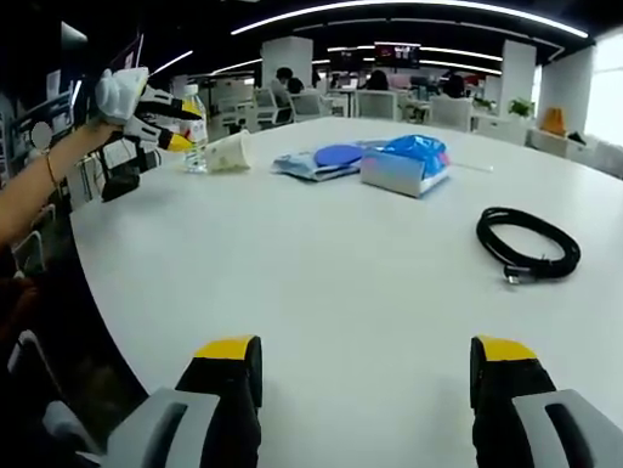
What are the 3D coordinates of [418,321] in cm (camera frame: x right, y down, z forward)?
(7.1, 6.1, 15.9)

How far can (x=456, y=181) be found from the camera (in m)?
0.384

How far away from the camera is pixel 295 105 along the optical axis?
11.888 feet

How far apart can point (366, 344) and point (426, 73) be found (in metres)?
5.988

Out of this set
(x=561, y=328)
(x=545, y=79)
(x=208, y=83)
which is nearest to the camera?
(x=561, y=328)

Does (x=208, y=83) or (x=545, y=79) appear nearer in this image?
(x=545, y=79)

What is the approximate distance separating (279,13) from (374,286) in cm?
565.9

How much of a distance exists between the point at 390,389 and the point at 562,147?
12.814 ft

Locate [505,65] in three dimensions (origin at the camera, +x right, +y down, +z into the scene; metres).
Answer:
(3.787, -3.531, 3.289)

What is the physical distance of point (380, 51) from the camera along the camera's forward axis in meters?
3.940

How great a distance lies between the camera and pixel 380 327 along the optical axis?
0.160 metres

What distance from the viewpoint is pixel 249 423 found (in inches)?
2.64

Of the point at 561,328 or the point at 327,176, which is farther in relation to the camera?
the point at 327,176

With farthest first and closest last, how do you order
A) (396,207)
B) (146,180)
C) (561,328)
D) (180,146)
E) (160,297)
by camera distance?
(146,180)
(180,146)
(396,207)
(160,297)
(561,328)

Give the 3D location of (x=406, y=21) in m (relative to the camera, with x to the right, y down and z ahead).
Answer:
(1.727, -4.460, 3.747)

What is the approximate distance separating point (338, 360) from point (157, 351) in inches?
5.02

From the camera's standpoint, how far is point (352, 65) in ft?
15.009

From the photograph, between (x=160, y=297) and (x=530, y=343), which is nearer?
(x=530, y=343)

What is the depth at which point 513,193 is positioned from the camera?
13.31 inches

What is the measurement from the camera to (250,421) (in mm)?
69

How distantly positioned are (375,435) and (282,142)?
699 mm

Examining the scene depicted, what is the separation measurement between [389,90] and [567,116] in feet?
11.255

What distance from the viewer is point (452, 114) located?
2.697m
